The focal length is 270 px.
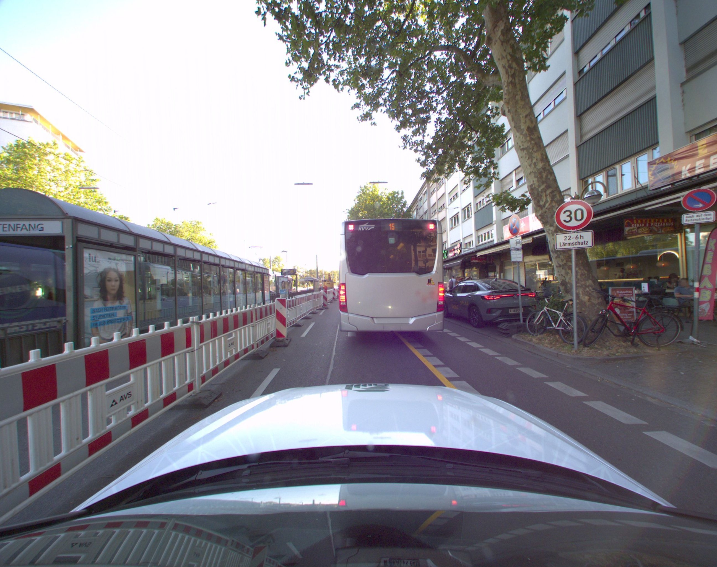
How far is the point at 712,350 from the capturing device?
187 inches

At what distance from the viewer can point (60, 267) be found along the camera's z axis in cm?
635

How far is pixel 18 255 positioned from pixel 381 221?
25.1ft

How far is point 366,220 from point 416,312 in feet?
8.09

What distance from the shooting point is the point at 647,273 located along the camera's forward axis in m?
15.6

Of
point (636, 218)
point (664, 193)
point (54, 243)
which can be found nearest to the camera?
point (54, 243)

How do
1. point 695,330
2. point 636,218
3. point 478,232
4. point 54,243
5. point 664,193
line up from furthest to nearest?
point 478,232, point 636,218, point 664,193, point 695,330, point 54,243

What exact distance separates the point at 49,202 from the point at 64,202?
29 centimetres

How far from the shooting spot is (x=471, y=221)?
24.2 m

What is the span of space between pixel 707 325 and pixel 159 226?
74.8 meters

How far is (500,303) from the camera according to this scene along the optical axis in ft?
26.8

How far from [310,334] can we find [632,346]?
7.44 metres

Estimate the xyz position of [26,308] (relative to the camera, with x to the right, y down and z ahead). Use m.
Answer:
(-7.07, 0.54, 5.63)

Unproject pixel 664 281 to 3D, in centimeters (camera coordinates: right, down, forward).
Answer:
(1110, 0, 990)

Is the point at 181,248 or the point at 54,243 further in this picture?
the point at 181,248

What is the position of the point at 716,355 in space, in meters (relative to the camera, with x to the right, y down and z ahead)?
(5.99, 1.23, 4.55)

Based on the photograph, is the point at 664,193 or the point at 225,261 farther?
the point at 225,261

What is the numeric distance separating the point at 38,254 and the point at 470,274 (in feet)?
83.8

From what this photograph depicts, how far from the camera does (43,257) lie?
5975 millimetres

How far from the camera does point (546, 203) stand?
5.74 meters

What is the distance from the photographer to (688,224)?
27.2 feet

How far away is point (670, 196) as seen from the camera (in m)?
6.83

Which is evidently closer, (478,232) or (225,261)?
(225,261)
